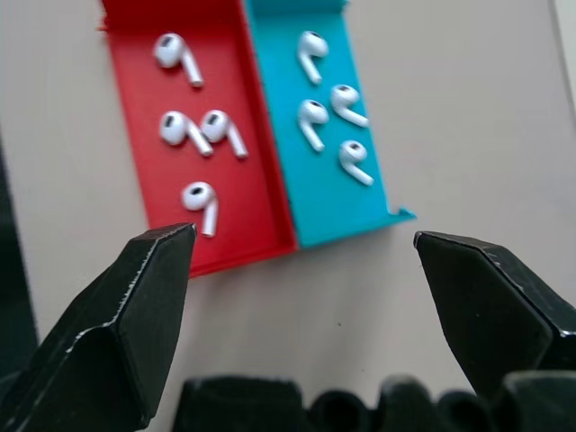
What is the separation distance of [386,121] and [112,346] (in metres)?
0.217

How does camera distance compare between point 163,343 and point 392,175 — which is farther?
point 392,175

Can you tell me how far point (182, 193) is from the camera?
0.199 m

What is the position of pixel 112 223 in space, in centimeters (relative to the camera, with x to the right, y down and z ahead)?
(-9.2, 0.5, 19.1)

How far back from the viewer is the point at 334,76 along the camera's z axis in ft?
0.742

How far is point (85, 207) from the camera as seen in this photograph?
0.620 feet

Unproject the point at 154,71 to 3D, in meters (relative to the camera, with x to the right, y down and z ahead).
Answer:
(-0.073, -0.081, 0.199)

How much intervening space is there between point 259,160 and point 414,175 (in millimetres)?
104

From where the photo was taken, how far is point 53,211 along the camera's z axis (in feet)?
0.607

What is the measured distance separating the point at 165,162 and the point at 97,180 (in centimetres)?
3.7

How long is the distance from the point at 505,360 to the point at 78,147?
206mm

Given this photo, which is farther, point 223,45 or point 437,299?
point 223,45

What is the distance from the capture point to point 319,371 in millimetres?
209

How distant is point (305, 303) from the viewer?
0.691 feet

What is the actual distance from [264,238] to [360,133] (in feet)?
0.300

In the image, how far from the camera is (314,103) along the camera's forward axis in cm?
21.3

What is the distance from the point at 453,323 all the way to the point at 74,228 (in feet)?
0.602

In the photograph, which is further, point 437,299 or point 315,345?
point 315,345

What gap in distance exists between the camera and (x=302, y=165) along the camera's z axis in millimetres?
218

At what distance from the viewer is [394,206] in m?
0.230

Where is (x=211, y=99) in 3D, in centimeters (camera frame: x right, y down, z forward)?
(-4.2, -6.7, 20.5)
